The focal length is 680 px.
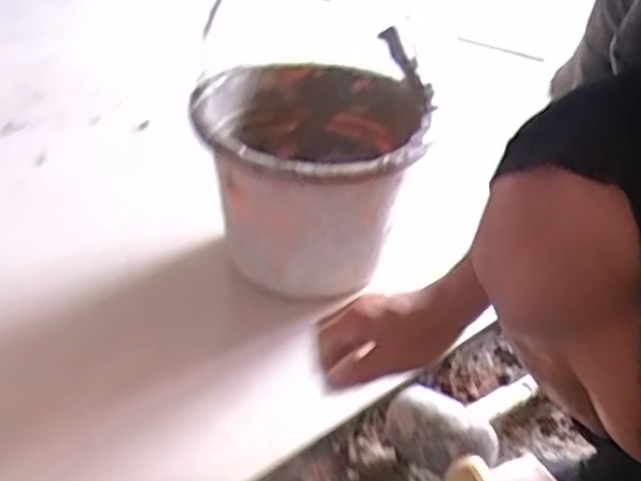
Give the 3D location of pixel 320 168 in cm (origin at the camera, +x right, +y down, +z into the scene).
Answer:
(0.0, -6.4, 59.5)

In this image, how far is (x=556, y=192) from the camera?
0.894 ft

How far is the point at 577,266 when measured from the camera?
0.268 m

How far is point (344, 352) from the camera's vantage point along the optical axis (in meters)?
0.518

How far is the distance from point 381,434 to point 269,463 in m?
0.123

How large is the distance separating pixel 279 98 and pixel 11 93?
2.094 ft

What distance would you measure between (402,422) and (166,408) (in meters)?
0.214

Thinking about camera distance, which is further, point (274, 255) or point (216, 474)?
point (274, 255)

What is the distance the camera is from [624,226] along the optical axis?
0.827 feet

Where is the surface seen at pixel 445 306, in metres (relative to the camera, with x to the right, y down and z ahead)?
(0.095, 0.050, 0.512)

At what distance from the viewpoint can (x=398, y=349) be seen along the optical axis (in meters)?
0.517

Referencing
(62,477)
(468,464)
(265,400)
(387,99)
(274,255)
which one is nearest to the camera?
(468,464)

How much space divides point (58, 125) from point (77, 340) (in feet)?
1.570

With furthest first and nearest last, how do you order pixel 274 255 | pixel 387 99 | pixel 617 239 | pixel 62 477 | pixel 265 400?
pixel 387 99 → pixel 274 255 → pixel 265 400 → pixel 62 477 → pixel 617 239

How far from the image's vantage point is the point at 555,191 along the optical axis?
0.273m

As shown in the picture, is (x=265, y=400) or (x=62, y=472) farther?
(x=265, y=400)

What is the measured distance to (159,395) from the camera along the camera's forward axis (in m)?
0.628

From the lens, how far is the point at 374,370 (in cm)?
52.1

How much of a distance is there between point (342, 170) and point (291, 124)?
0.817 ft

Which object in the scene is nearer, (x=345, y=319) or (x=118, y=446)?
(x=345, y=319)

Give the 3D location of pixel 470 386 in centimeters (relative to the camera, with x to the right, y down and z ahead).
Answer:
(15.2, 14.7, 68.1)

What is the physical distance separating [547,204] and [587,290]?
1.51 inches

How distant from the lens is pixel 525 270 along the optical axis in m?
0.287
